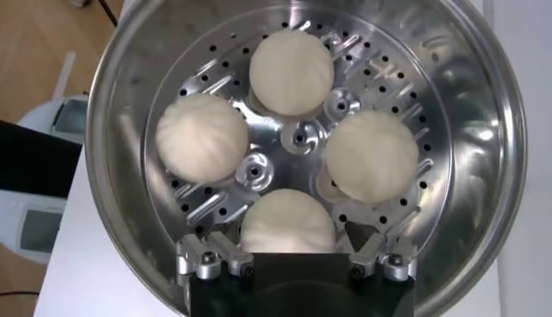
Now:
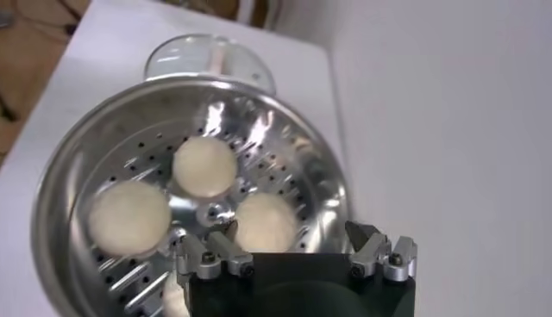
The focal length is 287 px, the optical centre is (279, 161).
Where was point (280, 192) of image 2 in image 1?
[394, 110]
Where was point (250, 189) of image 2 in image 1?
[351, 106]
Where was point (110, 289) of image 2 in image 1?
[187, 219]
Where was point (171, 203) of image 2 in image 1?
[249, 122]
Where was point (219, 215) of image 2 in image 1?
[309, 140]
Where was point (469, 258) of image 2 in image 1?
out of view
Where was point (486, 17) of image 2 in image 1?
out of view
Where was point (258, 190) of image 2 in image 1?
[362, 107]
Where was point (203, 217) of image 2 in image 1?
[288, 141]
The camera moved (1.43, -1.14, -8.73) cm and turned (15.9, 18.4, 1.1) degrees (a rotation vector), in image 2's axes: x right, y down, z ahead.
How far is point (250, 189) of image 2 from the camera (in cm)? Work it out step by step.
Same point in image 1: (351, 106)
Lens distortion: small
Corrected for the turn = (351, 106) rotated by (-15.9, -18.4, -1.1) degrees = (256, 187)
Shift in x = 256 − 250 = 6 px, too small to triangulate
Depth ≈ 37.2 cm
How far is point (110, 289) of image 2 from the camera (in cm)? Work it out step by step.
Same point in image 1: (187, 219)
Lens distortion: small
Corrected for the turn = (187, 219) rotated by (-15.9, -18.4, -1.1) degrees = (51, 335)
Shift in x = 51 − 110 = -59 px
Pixels from centre = 51 − 279 = -228 px
Depth = (focal length × move right − pixels from centre × move ahead) / shift = (287 × 1.43 − (-228) × (-8.73)) / (-59) = (410.41 − 1990.44) / (-59) = -1580.03 / (-59) = 26.8 cm
